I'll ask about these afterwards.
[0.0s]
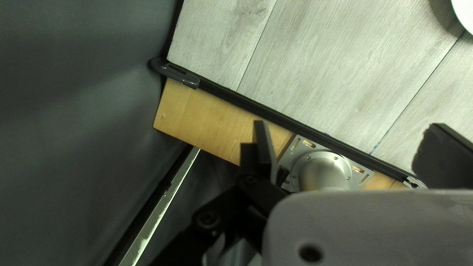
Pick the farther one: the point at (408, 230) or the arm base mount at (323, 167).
the arm base mount at (323, 167)
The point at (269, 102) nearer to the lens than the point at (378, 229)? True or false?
false
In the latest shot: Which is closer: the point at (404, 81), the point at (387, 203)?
the point at (387, 203)
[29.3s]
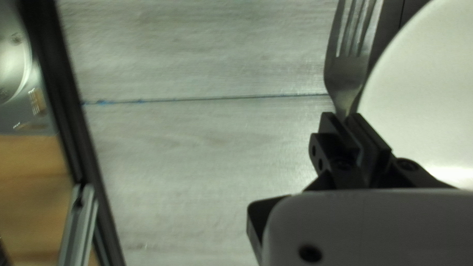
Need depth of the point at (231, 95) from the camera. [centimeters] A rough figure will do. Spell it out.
twenty-six centimetres
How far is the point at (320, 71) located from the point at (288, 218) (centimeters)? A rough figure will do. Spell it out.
twenty-one centimetres
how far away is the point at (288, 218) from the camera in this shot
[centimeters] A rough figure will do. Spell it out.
eight centimetres
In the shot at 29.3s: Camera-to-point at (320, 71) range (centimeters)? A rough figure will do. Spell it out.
twenty-five centimetres
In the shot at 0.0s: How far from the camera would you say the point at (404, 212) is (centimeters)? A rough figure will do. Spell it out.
seven centimetres
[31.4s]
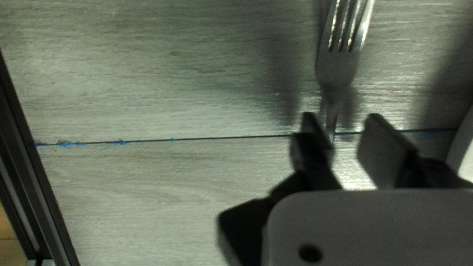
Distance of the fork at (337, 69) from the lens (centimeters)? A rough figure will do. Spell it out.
fifteen centimetres
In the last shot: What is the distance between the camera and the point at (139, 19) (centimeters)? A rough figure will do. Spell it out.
fourteen centimetres
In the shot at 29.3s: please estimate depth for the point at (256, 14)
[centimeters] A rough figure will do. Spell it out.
twenty-four centimetres
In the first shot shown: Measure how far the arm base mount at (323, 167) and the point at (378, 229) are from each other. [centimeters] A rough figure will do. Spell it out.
forty-four centimetres
